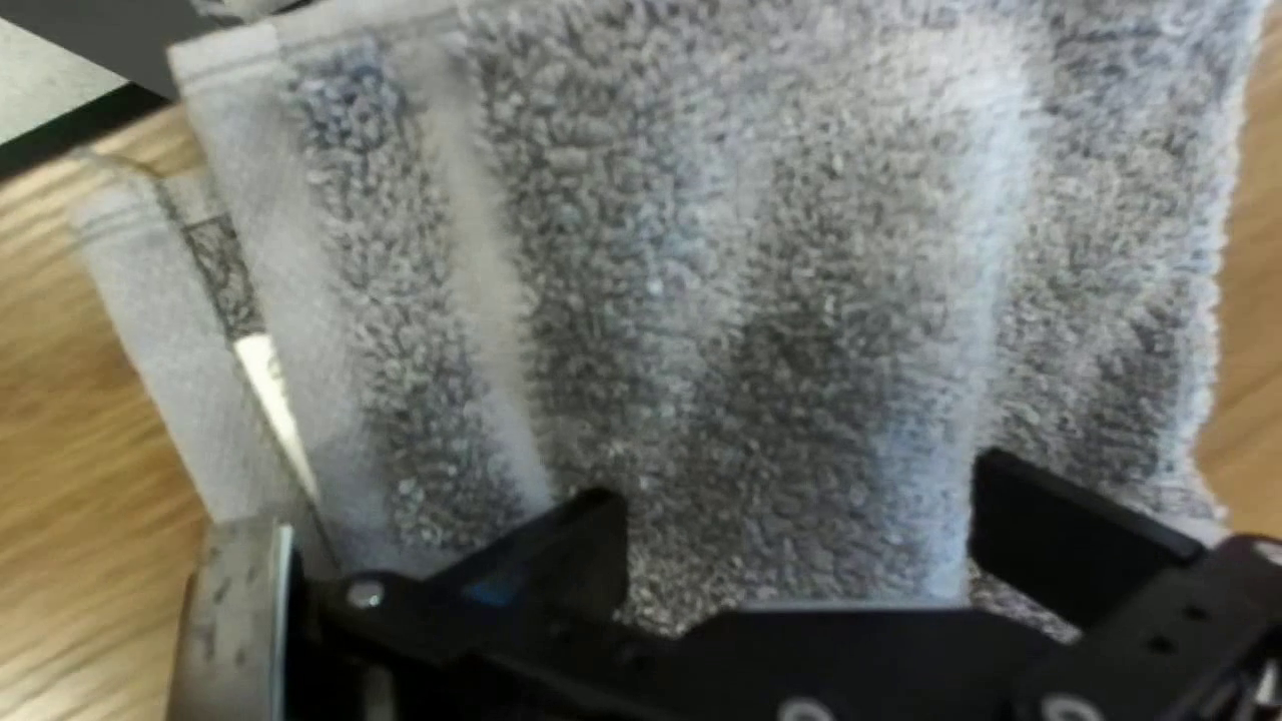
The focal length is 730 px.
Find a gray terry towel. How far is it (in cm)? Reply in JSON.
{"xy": [714, 256], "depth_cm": 12.2}
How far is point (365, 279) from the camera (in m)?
0.12
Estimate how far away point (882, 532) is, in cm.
13.8
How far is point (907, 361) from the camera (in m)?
0.13
